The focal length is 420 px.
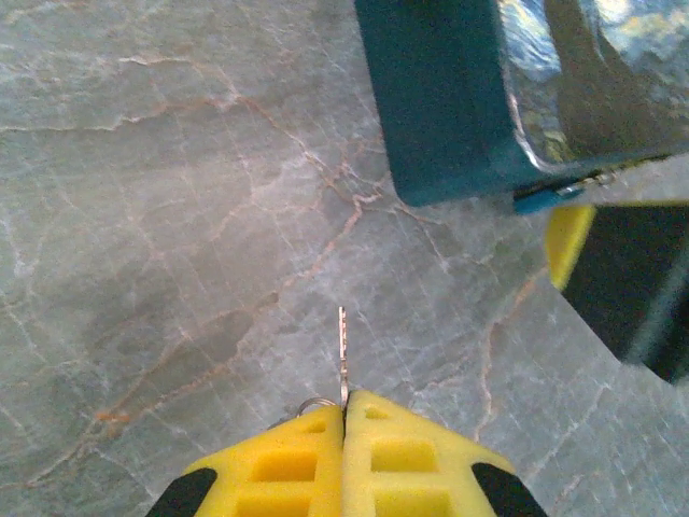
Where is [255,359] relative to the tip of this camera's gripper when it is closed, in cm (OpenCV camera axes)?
(-3.3, 0.3, 6.8)

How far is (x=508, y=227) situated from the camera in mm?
224

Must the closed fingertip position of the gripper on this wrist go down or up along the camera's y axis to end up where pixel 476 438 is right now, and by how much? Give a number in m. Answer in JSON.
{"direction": "down", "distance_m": 0.052}

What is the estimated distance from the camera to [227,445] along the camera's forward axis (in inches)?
6.10

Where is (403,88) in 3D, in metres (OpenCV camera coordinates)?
(0.026, -0.070, 0.173)

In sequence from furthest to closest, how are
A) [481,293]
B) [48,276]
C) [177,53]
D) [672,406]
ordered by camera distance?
[672,406] → [481,293] → [177,53] → [48,276]

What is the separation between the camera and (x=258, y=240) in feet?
0.55

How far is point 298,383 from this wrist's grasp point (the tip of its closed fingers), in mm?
78

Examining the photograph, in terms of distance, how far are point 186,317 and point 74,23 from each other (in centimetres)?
10.9

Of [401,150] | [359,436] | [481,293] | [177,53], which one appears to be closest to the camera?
[359,436]

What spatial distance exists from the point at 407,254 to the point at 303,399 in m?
0.08

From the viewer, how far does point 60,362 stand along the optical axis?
13.5 centimetres

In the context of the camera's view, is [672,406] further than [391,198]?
Yes

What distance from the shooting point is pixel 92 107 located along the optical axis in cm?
14.5

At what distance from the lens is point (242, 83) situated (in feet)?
0.55

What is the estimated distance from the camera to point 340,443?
71 mm

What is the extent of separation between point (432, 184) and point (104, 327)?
5.13 inches

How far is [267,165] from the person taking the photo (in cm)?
17.0

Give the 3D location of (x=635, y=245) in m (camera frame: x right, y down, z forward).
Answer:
(0.099, -0.005, 0.140)

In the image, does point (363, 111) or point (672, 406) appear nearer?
point (363, 111)

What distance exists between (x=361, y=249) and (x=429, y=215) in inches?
1.61

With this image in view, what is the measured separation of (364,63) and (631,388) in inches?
9.72

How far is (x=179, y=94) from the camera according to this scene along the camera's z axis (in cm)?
15.8

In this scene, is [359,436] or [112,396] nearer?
[359,436]

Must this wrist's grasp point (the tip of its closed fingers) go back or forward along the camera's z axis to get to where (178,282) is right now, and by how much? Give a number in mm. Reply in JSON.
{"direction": "forward", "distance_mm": 59}

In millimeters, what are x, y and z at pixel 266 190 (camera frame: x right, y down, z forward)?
(-29, -28, 169)

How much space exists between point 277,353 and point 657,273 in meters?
0.13
